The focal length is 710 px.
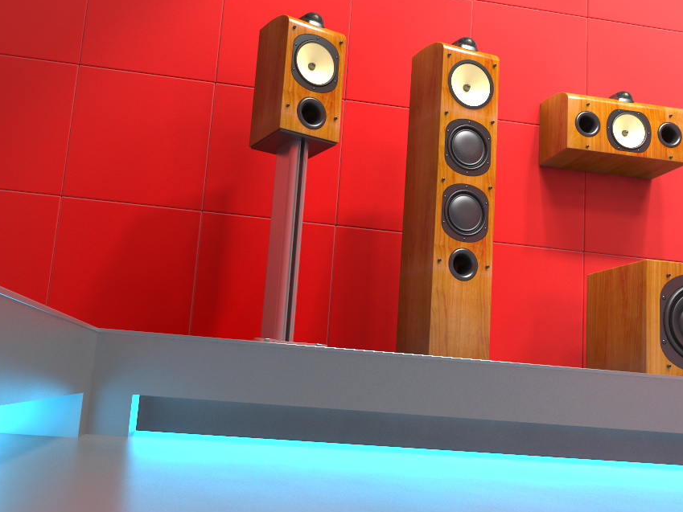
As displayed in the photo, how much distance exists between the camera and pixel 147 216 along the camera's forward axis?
2562 mm

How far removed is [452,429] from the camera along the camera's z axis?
6.71 ft

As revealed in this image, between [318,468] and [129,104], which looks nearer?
[318,468]

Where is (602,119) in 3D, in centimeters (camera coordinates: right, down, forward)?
(98, -51, 271)

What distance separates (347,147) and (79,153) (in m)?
0.99

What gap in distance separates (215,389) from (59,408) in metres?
0.36

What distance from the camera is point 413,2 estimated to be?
9.52 ft

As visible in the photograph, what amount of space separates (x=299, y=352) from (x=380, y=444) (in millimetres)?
410

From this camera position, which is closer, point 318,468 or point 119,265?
point 318,468

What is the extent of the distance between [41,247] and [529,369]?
5.53ft

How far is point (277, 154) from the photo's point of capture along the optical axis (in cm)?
226

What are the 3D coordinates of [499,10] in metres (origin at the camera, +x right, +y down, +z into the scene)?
(0.65, -1.01, 2.97)

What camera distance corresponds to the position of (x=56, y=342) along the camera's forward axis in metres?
1.26

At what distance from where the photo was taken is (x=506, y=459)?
1886mm

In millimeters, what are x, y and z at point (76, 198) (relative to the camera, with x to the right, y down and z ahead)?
(-949, -208, 2527)

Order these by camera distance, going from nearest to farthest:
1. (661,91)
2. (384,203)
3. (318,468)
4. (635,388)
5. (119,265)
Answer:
1. (318,468)
2. (635,388)
3. (119,265)
4. (384,203)
5. (661,91)

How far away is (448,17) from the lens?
2.92 meters

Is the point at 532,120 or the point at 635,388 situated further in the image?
the point at 532,120

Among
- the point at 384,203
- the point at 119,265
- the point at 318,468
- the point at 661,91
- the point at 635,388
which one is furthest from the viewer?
the point at 661,91

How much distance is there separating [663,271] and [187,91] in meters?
1.76

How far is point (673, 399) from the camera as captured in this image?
6.46 ft

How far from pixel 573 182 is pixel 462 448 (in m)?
1.34

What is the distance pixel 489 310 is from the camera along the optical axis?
7.17ft
